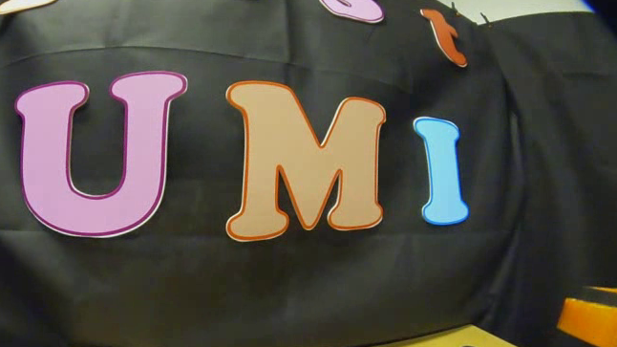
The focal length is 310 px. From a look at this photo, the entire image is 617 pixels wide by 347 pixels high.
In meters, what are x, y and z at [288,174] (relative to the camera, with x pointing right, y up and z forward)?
(-0.034, -0.002, 0.535)

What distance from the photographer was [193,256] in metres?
0.463

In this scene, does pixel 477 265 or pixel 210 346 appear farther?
pixel 477 265

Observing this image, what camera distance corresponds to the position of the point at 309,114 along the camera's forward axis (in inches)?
23.23

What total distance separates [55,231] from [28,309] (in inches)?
8.99

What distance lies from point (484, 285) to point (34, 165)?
1115mm

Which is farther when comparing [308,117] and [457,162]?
[457,162]

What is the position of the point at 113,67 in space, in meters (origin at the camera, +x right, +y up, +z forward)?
(-0.326, 0.238, 0.442)

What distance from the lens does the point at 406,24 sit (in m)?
0.796

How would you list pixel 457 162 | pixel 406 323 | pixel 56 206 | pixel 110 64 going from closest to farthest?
pixel 56 206, pixel 110 64, pixel 406 323, pixel 457 162

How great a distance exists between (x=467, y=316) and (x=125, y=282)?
887 millimetres

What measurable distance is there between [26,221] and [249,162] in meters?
0.418

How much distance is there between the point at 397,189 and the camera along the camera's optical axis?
0.661 m

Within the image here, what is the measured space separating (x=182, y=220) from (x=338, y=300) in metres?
0.360

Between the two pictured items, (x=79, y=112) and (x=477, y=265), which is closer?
(x=79, y=112)

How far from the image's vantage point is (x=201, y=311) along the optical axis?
471 mm

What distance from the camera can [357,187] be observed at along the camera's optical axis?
60.4 centimetres

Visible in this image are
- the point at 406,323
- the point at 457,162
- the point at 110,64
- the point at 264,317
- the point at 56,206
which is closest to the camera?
the point at 56,206

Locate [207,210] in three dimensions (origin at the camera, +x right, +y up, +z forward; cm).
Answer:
(-16.3, -6.7, 47.4)

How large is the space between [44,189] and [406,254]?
73.5 cm

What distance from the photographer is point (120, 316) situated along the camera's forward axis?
42.0 centimetres

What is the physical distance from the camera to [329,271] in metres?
0.572

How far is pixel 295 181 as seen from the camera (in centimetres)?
54.0
